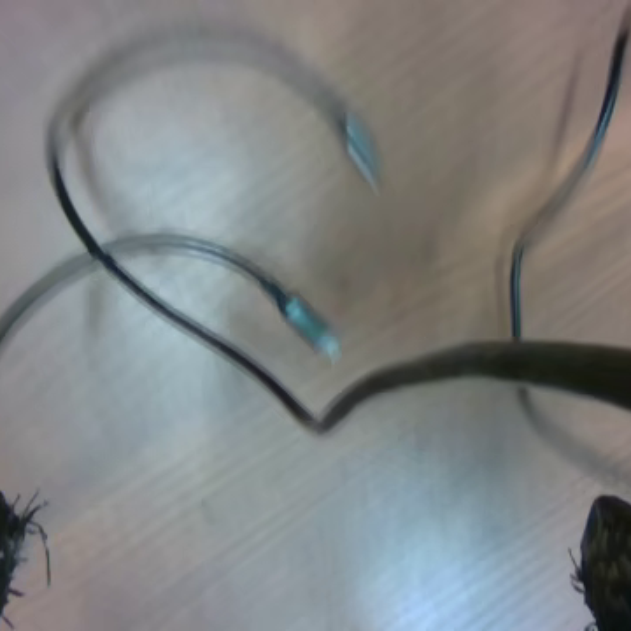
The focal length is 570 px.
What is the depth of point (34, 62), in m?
0.282
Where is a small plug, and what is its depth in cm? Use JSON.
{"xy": [307, 323], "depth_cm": 30.9}
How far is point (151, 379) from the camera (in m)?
0.308
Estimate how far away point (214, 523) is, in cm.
32.3
